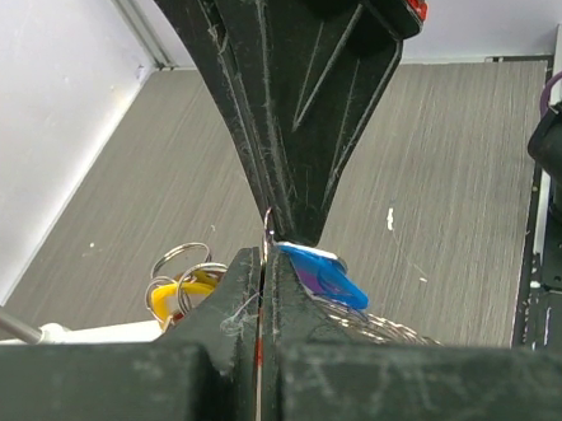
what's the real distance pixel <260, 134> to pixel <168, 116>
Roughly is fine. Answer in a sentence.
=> The real-world distance between pixel <260, 134> and pixel <168, 116> is approximately 782 millimeters.
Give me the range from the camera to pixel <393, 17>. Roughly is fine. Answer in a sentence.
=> Pixel <393, 17> sits 164 millimeters from the camera.
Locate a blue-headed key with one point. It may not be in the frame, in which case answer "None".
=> <326, 274>
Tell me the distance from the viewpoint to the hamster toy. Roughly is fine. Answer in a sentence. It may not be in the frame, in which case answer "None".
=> None
